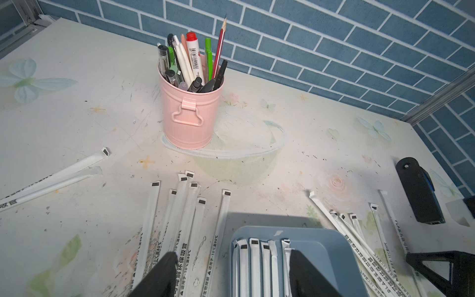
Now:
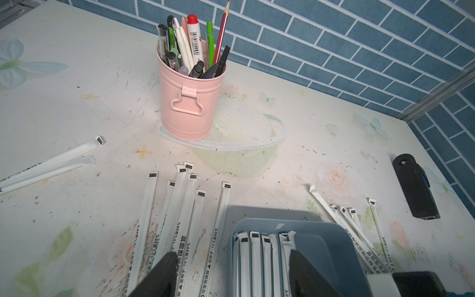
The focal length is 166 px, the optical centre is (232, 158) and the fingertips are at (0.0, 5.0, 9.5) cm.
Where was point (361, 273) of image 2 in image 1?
[361, 279]
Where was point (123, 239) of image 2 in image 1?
[128, 246]
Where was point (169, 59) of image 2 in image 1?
[169, 76]
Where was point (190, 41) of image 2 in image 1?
[189, 56]
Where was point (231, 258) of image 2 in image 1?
[231, 264]
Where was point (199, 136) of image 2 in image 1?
[200, 145]
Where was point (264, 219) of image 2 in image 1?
[263, 226]
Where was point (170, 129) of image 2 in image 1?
[172, 139]
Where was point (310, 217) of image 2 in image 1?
[309, 223]
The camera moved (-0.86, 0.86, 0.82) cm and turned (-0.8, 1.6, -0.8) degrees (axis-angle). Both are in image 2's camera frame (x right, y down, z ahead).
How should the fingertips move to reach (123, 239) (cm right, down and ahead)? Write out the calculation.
In image 1: (128, 246)
Lens distortion: small
Corrected for the turn = (128, 246) rotated by (0.8, -1.6, 0.8) degrees = (121, 243)
Shift in y = 243 - 239 = 4 px, too small to triangulate
Depth by eye ≈ 19.7 cm
Right of the camera ≈ -12.8 cm
Down from the camera ≈ 8.9 cm
Offset = (right, down, depth) - fingertips = (-12.8, 8.9, 19.7) - (0.0, 5.0, 9.5) = (-12.8, 3.9, 10.2) cm
Would closing now pinch that exact spot? no
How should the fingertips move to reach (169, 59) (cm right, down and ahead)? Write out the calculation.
In image 1: (169, 76)
Lens distortion: small
Corrected for the turn = (169, 76) rotated by (0.8, -1.6, 0.8) degrees = (164, 71)
Shift in y = 71 - 59 = 12 px
Pixels from centre = 71 - 158 = -87 px
Depth = (focal length × move down - pixels from centre × move ahead) / shift = (166 × 0.86 - (-87) × 0.82) / 12 = (142.76 - (-71.34)) / 12 = 214.1 / 12 = 17.8 cm
Right of the camera ≈ -6.7 cm
Down from the camera ≈ -10.0 cm
Offset = (right, down, depth) - fingertips = (-6.7, -10.0, 17.8) - (0.0, 5.0, 9.5) = (-6.7, -15.0, 8.3) cm
Would closing now pinch that exact spot? no
